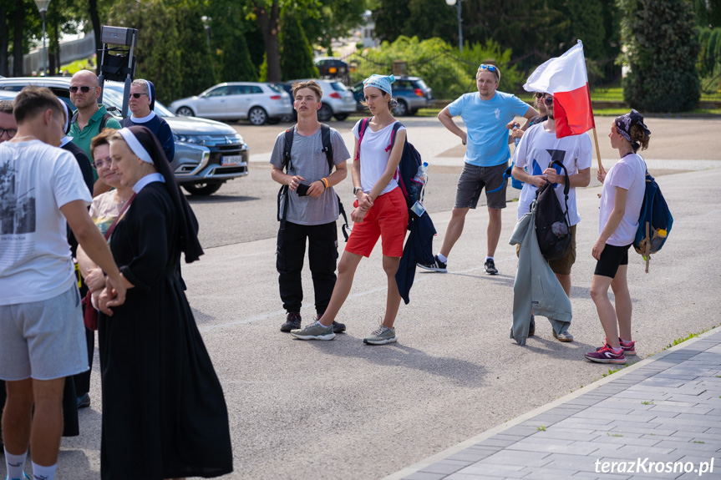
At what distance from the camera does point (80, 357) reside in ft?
25.9

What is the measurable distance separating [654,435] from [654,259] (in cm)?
1123

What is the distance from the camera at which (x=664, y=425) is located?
930 centimetres

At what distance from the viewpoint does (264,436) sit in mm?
9899

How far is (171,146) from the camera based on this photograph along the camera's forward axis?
554 inches

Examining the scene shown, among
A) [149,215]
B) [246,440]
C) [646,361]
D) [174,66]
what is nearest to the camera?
[149,215]

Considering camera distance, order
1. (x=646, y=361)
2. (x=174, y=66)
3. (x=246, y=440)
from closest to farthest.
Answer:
(x=246, y=440)
(x=646, y=361)
(x=174, y=66)

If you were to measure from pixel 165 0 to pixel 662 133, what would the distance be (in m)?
29.9

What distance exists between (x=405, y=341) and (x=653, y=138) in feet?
132

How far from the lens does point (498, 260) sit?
66.6 ft

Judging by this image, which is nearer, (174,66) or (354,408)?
(354,408)

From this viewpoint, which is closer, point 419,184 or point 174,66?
point 419,184

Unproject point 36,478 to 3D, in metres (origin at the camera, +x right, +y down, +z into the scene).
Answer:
(-1.44, 1.06, 8.08)

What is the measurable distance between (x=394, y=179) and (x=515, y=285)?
1.21m

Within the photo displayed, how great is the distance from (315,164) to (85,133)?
2.18 metres

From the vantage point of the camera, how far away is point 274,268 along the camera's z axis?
769 inches

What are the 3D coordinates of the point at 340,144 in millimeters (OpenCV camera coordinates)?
(-156, -740, 14101)

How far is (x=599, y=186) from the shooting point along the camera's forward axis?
109 feet

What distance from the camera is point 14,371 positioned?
788 cm

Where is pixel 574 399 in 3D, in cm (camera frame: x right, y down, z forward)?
(123, 92, 1043)

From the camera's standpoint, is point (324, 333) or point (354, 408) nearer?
point (354, 408)

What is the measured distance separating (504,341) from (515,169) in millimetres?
1396

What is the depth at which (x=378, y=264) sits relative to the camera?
65.8ft
